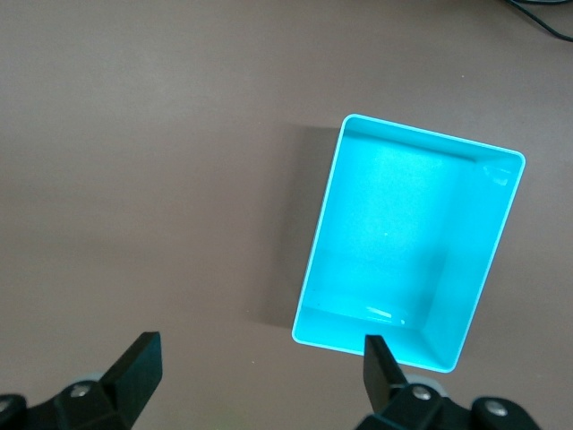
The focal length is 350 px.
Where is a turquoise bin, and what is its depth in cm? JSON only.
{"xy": [416, 205], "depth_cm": 55.2}
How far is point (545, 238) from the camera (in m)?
0.560
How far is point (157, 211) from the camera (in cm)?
56.5
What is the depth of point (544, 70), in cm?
51.5
